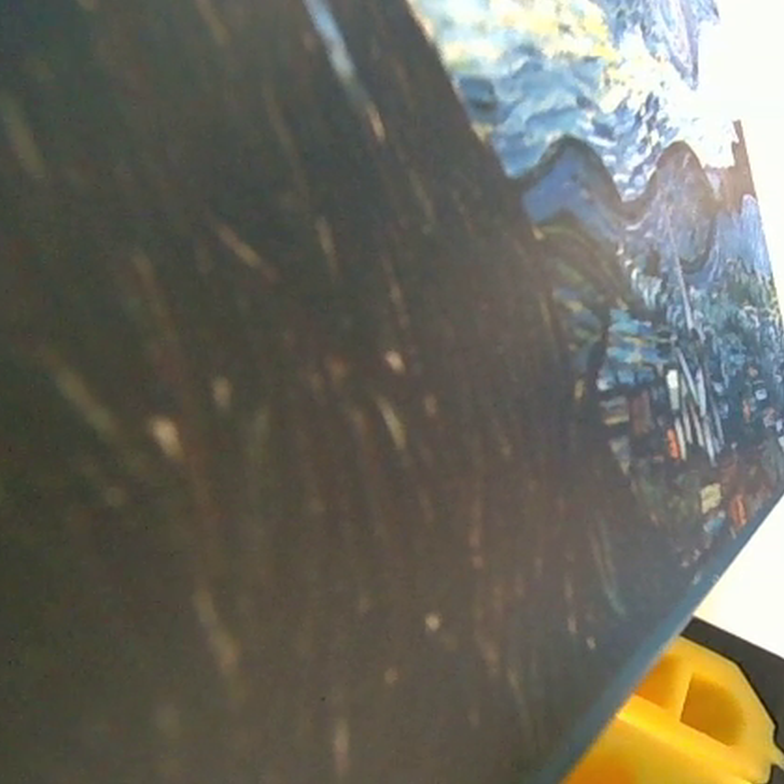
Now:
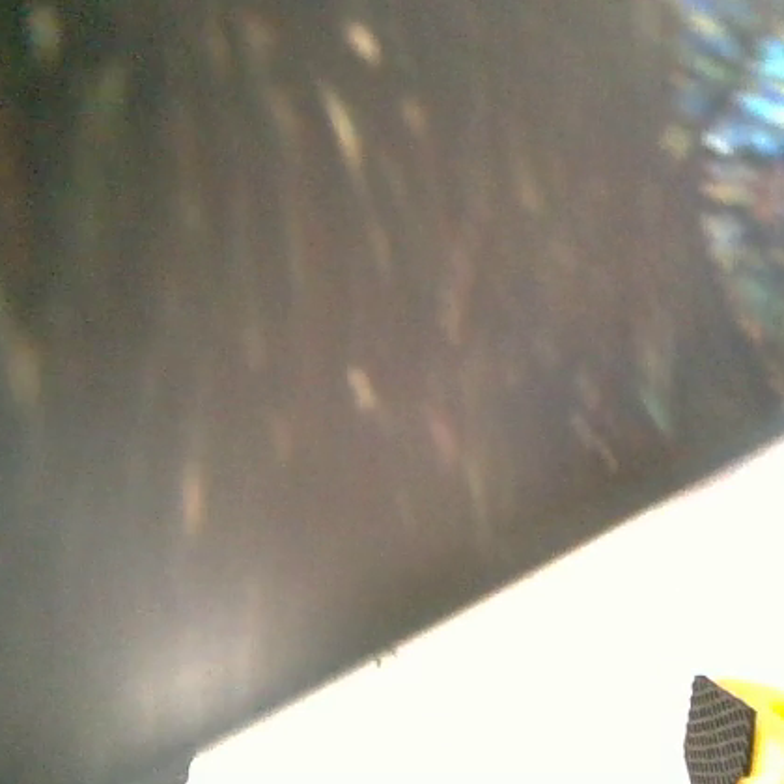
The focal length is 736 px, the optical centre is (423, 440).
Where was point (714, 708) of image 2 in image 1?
on the gripper
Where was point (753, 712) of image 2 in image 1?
on the gripper
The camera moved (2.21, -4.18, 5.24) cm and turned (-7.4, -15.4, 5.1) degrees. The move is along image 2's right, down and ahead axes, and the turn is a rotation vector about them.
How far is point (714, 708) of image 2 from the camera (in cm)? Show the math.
Same point in image 1: it moves with the camera, so can't triangulate
Depth ≈ 8.8 cm
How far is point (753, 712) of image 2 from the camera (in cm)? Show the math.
Same point in image 1: it moves with the camera, so can't triangulate
Depth ≈ 7.9 cm
